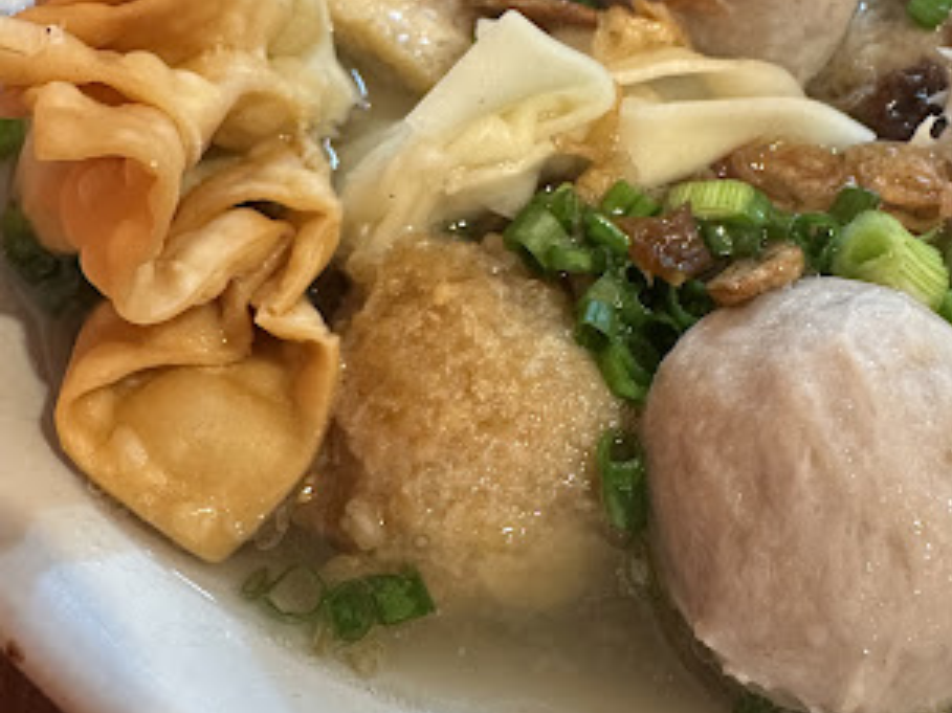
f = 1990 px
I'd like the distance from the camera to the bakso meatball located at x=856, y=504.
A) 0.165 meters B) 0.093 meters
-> A
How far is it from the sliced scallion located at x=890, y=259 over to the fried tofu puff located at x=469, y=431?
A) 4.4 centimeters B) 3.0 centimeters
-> A
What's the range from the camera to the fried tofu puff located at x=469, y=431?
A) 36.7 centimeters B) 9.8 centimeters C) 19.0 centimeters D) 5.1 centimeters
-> C
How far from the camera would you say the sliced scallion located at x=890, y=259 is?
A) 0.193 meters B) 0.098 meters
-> A
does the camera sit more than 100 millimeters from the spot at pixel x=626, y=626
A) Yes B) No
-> A
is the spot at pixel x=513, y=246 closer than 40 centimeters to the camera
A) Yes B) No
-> A
